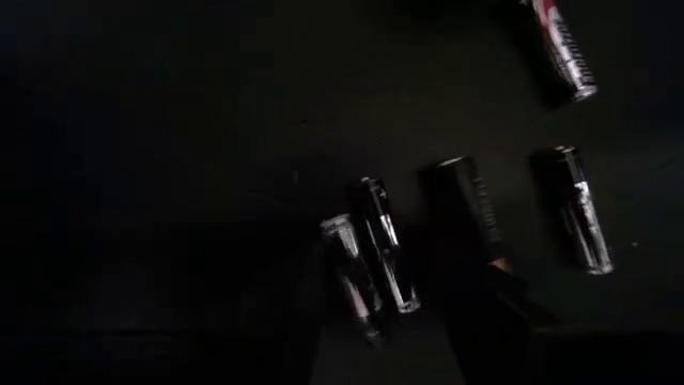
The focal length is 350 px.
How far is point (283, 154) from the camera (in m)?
0.116
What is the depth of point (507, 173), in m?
0.122
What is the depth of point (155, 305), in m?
0.114
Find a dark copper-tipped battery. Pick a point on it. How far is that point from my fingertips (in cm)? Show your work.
Where the fingertips would meet: pixel (376, 256), depth ≈ 11.0 cm
Dark copper-tipped battery: pixel (343, 250), depth ≈ 11.0 cm
Ahead = object depth - fingertip depth = 11.0 - 11.0 = 0.0 cm
Right of the fingertips ≈ -1.0 cm
Down from the fingertips ≈ -0.2 cm
Total distance = sqrt(ahead^2 + right^2 + down^2) = sqrt(0.0^2 + (-1.0)^2 + (-0.2)^2) = 1.0 cm
